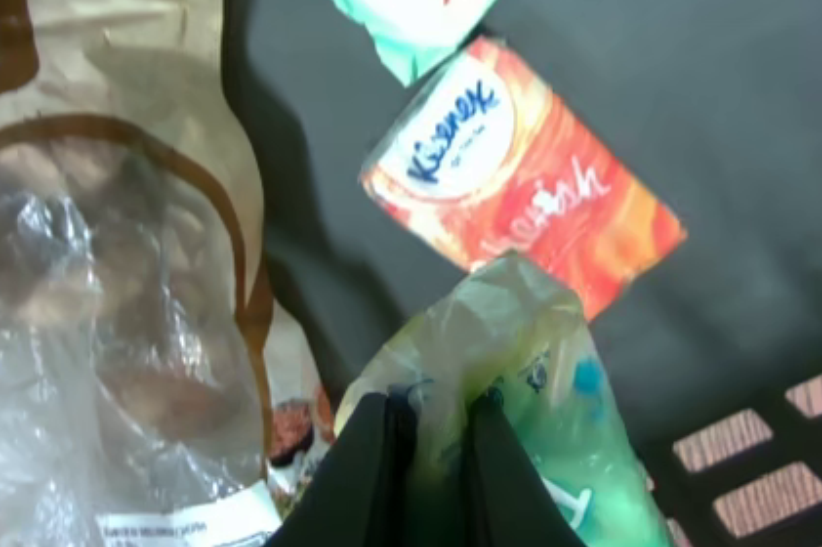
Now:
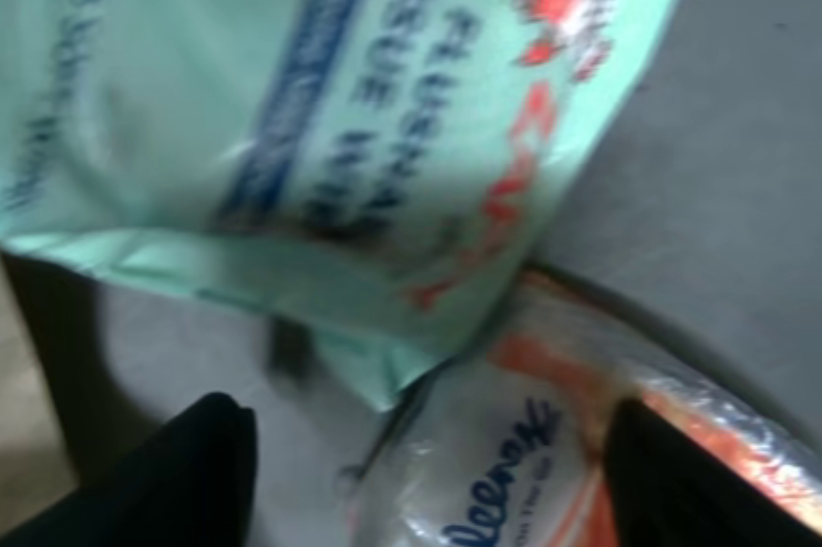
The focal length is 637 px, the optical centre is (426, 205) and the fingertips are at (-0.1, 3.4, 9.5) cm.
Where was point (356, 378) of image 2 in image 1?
[394, 66]
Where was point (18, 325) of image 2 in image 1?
out of view
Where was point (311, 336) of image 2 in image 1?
[373, 41]
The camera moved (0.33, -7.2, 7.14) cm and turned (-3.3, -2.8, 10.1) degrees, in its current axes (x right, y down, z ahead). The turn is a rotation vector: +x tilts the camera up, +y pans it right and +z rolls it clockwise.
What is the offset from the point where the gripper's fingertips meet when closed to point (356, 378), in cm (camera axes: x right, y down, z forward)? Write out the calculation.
Match in image 1: (394, 66)
Lens distortion: small
Corrected for the turn = (394, 66) rotated by (3.3, 2.8, -10.1) degrees = (397, 33)
Disparity in y = 33 − 378 = -345 px
Pixels from centre = 33 − 205 = -172 px
Depth = (focal length × move down − pixels from centre × move ahead) ÷ disparity = (637 × (-7.2) − (-172) × 7.14) ÷ (-345) = (-4586.4 − (-1228.08)) ÷ (-345) = -3358.32 ÷ (-345) = 9.7 cm
Right of the camera = (x − centre x) × depth ÷ focal length = (356 − 426) × 9.7 ÷ 637 = -1.1 cm
Down from the camera = (y − centre y) × depth ÷ focal length = (378 − 205) × 9.7 ÷ 637 = 2.6 cm
Offset = (right, down, depth) − fingertips = (-1.1, 2.6, 9.7) − (-0.1, 3.4, 9.5) = (-1.0, -0.8, 0.2) cm
Is that point where the fingertips would close? maybe
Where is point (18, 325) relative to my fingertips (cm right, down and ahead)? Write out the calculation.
Match in image 1: out of view, so can't triangulate
Estimated depth ≈ 9.0 cm
Right of the camera = (x − centre x) × depth ÷ focal length = (18 − 426) × 9.0 ÷ 637 = -5.8 cm
Down from the camera = (y − centre y) × depth ÷ focal length = (325 − 205) × 9.0 ÷ 637 = 1.7 cm
Offset = (right, down, depth) − fingertips = (-5.8, 1.7, 9.0) − (-0.1, 3.4, 9.5) = (-5.7, -1.7, -0.5) cm
Is that point where the fingertips would close? no
